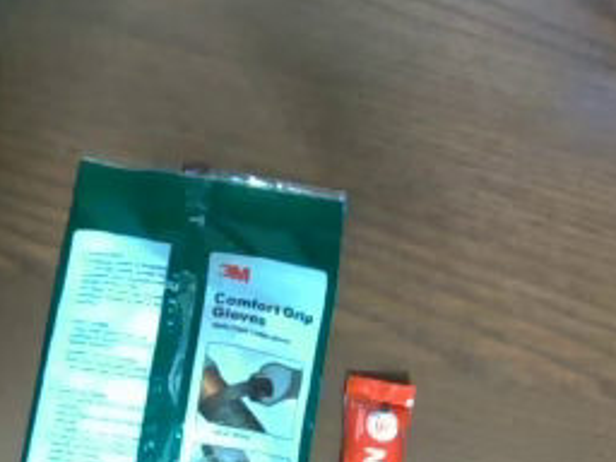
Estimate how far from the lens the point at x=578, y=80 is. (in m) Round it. 0.47
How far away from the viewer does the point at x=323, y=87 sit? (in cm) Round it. 44
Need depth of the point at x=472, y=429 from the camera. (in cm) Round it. 39
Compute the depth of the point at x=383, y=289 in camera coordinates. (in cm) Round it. 41
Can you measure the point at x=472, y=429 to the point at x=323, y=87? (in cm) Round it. 20
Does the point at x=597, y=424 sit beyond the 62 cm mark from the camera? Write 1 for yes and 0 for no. 0
